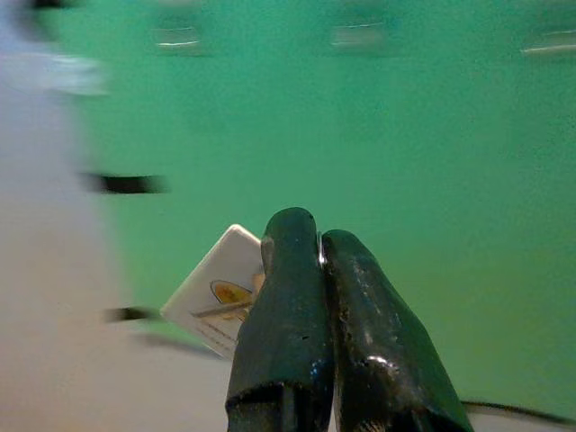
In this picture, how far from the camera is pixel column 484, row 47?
17.4 cm

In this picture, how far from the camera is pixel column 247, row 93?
21.8 cm

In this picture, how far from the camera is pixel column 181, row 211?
28.9 cm

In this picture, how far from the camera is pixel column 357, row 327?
6.0 cm

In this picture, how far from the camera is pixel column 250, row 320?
6.2 cm

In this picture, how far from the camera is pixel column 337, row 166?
23.1 cm

